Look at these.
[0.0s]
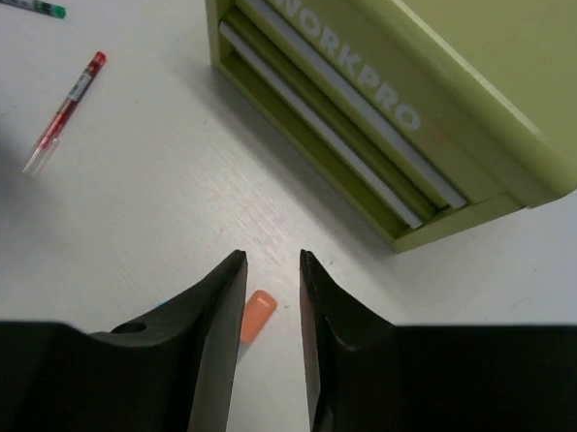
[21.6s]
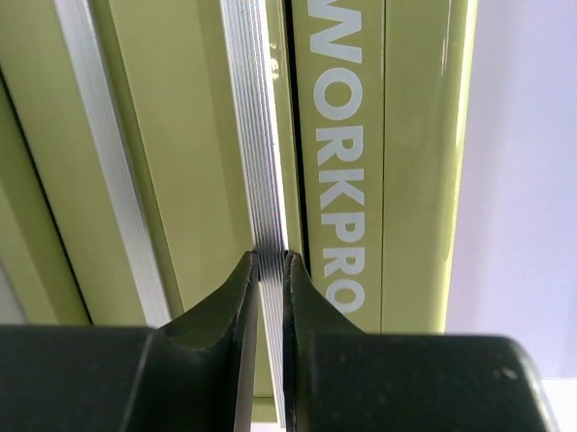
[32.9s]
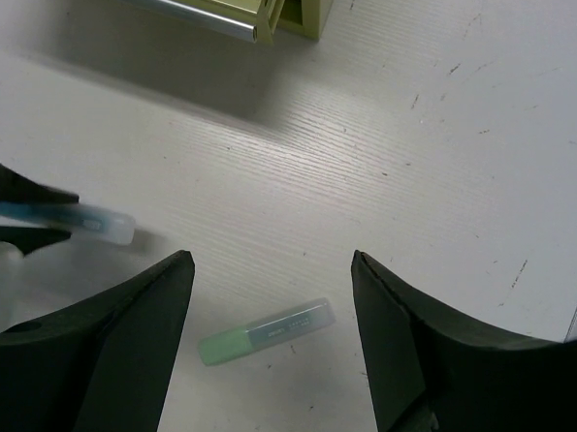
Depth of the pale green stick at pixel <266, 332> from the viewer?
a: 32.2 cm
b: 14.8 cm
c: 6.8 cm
a
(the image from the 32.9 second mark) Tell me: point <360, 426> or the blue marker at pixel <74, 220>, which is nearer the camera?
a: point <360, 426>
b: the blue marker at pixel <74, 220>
b
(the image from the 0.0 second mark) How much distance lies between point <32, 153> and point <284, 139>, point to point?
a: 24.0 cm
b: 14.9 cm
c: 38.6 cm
a
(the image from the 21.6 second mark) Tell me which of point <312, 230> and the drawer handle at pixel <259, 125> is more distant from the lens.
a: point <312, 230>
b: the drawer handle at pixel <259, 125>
a
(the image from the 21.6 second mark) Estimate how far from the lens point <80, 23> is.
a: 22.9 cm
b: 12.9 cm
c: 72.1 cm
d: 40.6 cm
b
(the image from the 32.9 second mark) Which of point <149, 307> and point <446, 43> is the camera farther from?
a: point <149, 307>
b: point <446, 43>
b
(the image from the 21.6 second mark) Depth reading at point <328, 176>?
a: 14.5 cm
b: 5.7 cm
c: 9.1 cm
a
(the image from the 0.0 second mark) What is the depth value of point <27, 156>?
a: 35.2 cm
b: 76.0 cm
a
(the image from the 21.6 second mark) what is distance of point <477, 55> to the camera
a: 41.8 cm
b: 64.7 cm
a
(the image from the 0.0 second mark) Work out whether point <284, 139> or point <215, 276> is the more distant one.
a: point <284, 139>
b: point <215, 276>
a
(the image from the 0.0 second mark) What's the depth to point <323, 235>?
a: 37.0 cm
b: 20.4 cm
a
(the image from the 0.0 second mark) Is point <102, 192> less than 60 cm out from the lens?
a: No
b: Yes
b
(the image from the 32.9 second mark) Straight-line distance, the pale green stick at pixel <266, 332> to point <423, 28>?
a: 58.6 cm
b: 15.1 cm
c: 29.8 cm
c
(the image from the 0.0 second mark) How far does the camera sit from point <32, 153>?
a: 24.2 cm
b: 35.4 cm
b
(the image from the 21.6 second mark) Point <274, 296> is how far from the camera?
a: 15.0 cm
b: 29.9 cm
a
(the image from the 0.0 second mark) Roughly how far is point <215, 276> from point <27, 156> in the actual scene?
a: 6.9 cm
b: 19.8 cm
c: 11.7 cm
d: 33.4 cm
d
